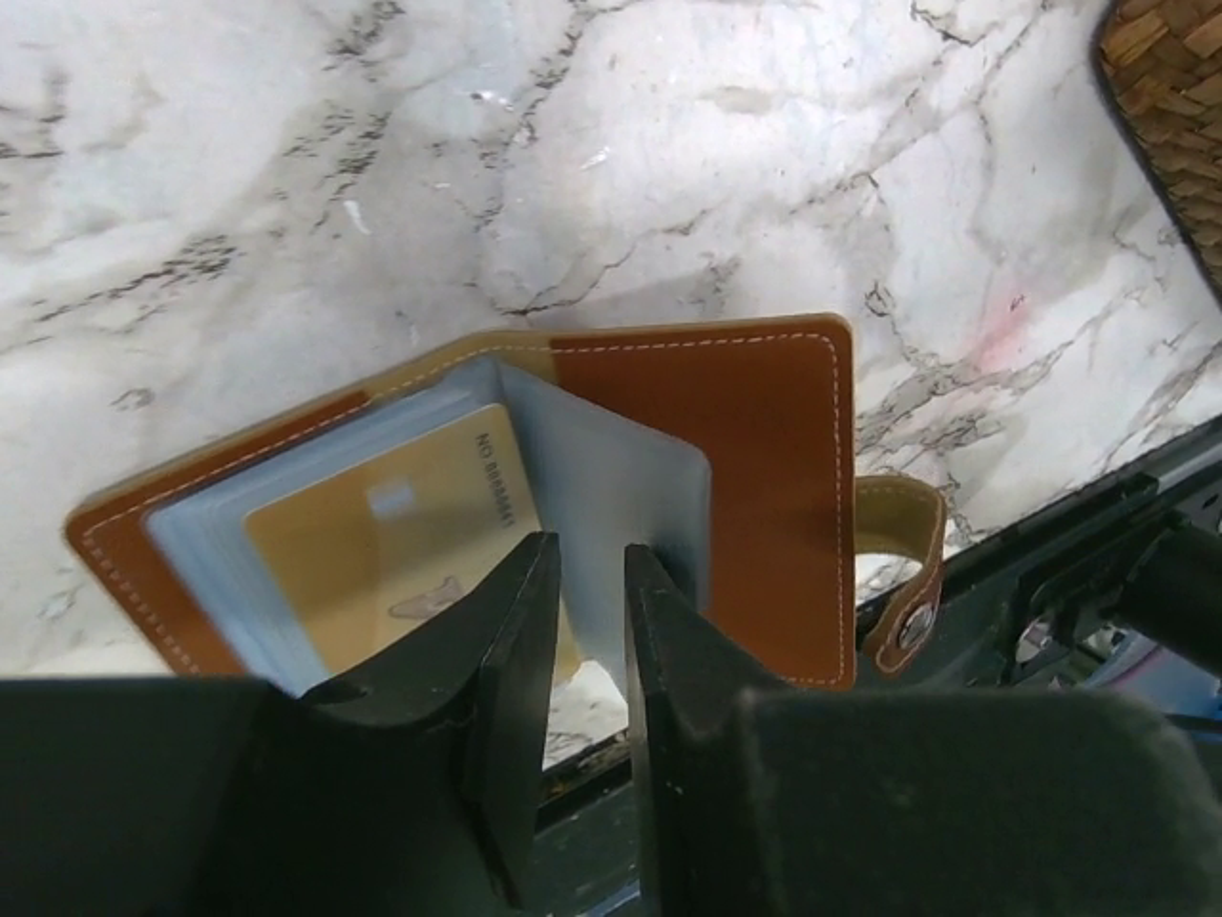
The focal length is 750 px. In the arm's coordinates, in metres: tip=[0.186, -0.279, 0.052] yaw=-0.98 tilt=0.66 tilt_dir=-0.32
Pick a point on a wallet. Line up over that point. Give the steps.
Wallet: at (604, 469)
Spot straight below the gripper: (552, 529)
Error right in the image ≈ 0.004 m
Error up in the image ≈ 0.022 m
Image right, in the arm's axes = (cos(yaw), sin(yaw)) = (cos(-0.98), sin(-0.98)) = (0.557, -0.830)
Image up, in the arm's axes = (-sin(yaw), cos(yaw)) = (0.830, 0.557)
Move = error right · image right + error up · image up = 0.004 · (0.557, -0.830) + 0.022 · (0.830, 0.557) = (0.020, 0.009) m
New position = tip + move = (0.186, -0.279) + (0.020, 0.009) = (0.206, -0.270) m
Length of the move = √(0.020² + 0.009²) = 0.022 m
Lined up to begin with (within 0.02 m)? 0.022 ≥ 0.02, so no
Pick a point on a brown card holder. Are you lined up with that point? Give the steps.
Brown card holder: at (757, 392)
Spot straight below the gripper: (552, 529)
Error right in the image ≈ 0.035 m
Error up in the image ≈ 0.032 m
Image right, in the arm's axes = (cos(yaw), sin(yaw)) = (cos(-0.98), sin(-0.98)) = (0.557, -0.830)
Image up, in the arm's axes = (-sin(yaw), cos(yaw)) = (0.830, 0.557)
Move = error right · image right + error up · image up = 0.035 · (0.557, -0.830) + 0.032 · (0.830, 0.557) = (0.046, -0.011) m
New position = tip + move = (0.186, -0.279) + (0.046, -0.011) = (0.232, -0.290) m
Length of the move = √(0.046² + (-0.011)²) = 0.047 m
Lined up (within 0.02 m)? 0.047 ≥ 0.02, so no
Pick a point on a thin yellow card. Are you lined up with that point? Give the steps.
Thin yellow card: at (384, 543)
Spot straight below the gripper: (552, 529)
Error right in the image ≈ -0.033 m
Error up in the image ≈ 0.003 m
Image right, in the arm's axes = (cos(yaw), sin(yaw)) = (cos(-0.98), sin(-0.98)) = (0.557, -0.830)
Image up, in the arm's axes = (-sin(yaw), cos(yaw)) = (0.830, 0.557)
Move = error right · image right + error up · image up = -0.033 · (0.557, -0.830) + 0.003 · (0.830, 0.557) = (-0.016, 0.029) m
New position = tip + move = (0.186, -0.279) + (-0.016, 0.029) = (0.170, -0.250) m
Length of the move = √((-0.016)² + 0.029²) = 0.033 m
Lined up (within 0.02 m)? 0.033 ≥ 0.02, so no
